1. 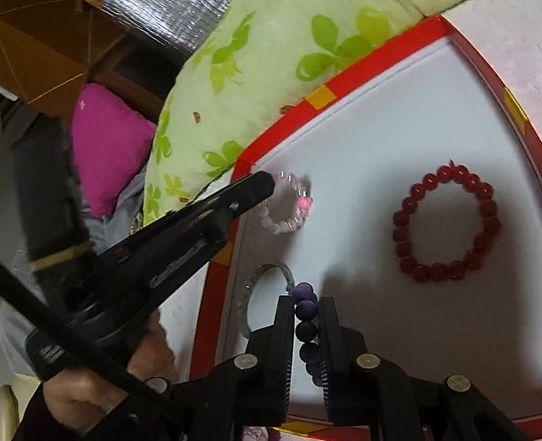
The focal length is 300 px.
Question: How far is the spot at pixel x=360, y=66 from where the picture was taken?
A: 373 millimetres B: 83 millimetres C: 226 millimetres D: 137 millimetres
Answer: C

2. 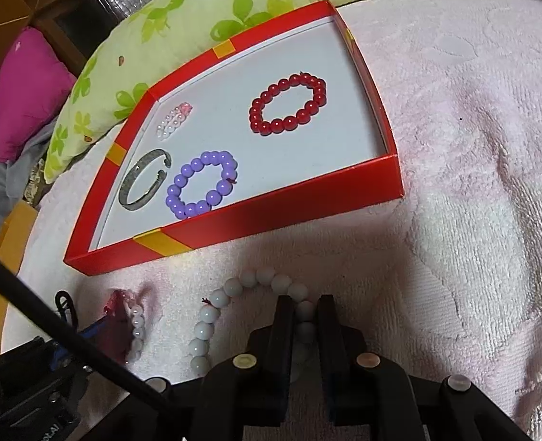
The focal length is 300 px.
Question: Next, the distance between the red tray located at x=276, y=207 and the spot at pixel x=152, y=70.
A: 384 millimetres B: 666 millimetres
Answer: A

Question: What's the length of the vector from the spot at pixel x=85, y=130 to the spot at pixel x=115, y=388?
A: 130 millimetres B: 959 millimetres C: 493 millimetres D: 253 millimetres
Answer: C

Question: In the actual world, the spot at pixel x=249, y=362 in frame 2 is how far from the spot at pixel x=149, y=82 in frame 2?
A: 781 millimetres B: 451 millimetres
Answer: B

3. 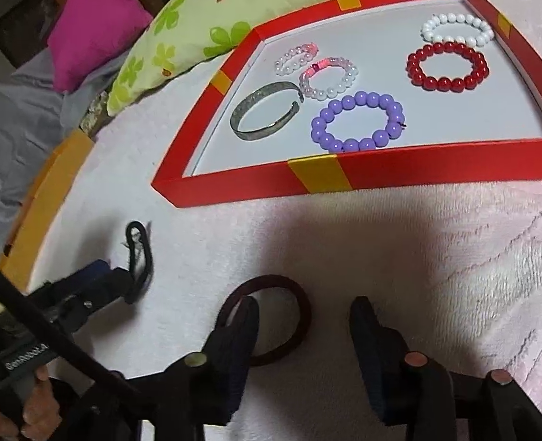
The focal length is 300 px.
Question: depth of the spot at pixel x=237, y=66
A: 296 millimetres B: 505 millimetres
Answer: A

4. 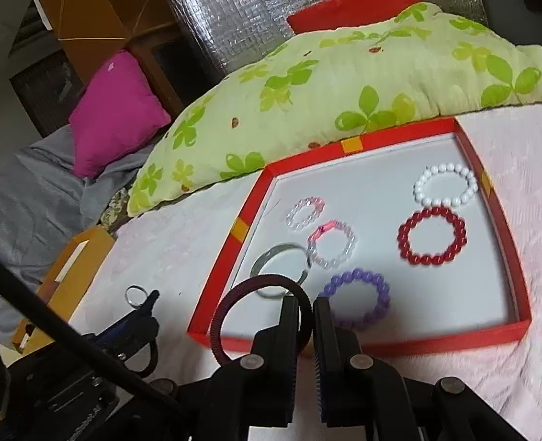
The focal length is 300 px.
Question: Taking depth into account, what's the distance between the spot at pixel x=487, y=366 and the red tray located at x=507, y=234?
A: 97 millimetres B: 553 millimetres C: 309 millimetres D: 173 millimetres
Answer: A

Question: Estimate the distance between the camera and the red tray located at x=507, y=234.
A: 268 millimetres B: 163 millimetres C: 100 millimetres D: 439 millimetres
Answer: B

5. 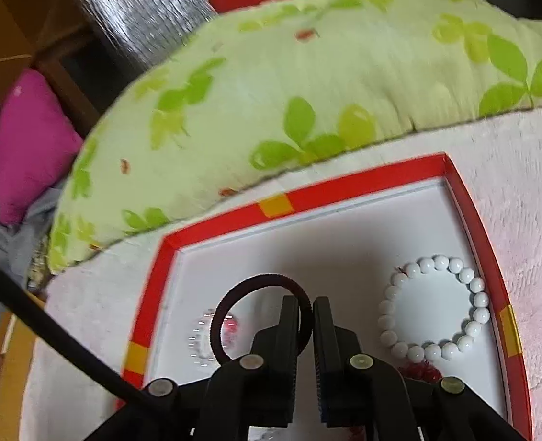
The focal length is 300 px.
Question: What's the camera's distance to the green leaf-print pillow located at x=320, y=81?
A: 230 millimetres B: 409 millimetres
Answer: A

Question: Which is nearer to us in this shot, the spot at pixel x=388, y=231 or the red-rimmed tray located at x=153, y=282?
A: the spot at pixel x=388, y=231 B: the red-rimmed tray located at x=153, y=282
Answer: A

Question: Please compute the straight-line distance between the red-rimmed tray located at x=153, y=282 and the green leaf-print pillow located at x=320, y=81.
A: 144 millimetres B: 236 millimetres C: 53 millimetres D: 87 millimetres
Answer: B

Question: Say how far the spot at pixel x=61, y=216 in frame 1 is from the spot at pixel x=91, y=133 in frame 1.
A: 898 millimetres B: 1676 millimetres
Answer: A

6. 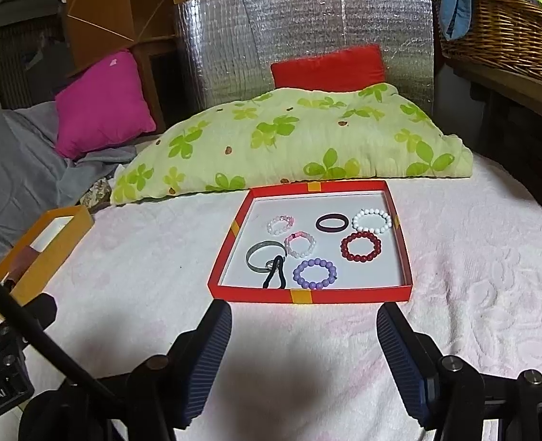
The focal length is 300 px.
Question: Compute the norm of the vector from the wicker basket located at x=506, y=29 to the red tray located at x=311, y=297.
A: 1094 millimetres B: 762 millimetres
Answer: B

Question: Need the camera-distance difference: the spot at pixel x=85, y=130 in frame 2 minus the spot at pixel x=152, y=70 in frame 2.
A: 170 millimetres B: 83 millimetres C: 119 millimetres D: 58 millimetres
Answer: B

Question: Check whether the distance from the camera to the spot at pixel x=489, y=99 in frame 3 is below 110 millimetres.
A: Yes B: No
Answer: B

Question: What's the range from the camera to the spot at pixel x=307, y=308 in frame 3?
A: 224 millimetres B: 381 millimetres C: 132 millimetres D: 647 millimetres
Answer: C

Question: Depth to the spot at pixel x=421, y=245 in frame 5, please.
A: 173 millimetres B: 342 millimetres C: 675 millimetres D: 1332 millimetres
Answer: A

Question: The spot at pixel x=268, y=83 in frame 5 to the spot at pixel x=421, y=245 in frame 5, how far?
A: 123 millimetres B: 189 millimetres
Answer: B

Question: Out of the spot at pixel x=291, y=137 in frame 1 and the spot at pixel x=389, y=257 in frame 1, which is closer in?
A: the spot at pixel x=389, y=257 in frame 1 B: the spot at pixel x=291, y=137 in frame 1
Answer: A

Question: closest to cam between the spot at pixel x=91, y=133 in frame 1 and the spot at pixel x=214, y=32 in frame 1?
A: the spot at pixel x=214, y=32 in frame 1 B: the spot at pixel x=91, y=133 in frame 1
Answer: A

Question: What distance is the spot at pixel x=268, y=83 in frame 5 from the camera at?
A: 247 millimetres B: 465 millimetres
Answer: A

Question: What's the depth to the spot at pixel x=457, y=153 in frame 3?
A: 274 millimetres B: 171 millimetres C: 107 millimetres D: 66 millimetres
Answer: C

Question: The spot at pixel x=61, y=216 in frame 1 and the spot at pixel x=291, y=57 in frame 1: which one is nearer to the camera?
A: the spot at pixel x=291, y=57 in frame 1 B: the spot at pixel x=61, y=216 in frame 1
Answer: B

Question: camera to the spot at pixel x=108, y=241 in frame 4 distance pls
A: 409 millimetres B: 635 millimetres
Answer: B

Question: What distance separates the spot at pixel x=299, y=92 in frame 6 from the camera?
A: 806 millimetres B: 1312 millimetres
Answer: A

